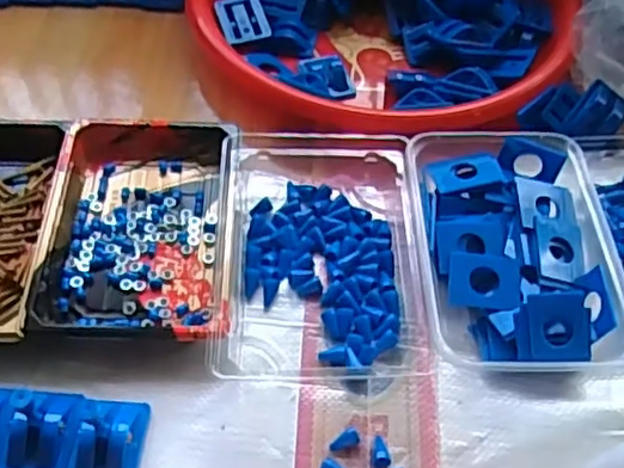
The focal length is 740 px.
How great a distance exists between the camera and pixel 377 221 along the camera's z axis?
1.549ft

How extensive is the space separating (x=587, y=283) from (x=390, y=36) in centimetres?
26.8

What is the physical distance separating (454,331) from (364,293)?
0.06 metres

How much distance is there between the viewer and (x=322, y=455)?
38.5 centimetres

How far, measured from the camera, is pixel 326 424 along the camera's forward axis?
0.40 meters

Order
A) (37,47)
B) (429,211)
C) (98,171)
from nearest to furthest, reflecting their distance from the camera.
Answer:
(429,211), (98,171), (37,47)

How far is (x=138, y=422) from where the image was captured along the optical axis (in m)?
0.39

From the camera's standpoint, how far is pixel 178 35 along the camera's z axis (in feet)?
1.96

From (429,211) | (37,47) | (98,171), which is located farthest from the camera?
(37,47)

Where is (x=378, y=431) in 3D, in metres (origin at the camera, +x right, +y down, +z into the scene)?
(0.035, 0.104, 0.393)

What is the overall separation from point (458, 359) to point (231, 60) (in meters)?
0.26

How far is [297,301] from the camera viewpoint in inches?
17.53

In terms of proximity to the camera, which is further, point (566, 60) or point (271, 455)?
point (566, 60)

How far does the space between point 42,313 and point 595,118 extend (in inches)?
15.05

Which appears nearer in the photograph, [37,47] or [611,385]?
[611,385]

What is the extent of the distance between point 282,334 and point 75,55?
0.31 m

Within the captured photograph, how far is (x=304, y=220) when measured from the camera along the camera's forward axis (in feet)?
1.55

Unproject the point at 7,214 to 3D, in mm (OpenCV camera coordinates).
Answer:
(-190, -12, 471)

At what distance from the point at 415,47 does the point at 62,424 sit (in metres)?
0.37

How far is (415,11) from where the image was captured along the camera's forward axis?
0.58 m

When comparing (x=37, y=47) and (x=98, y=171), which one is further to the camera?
(x=37, y=47)

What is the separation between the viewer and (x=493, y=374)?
419 millimetres

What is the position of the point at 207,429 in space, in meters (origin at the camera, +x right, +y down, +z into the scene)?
(-0.055, 0.102, 0.394)
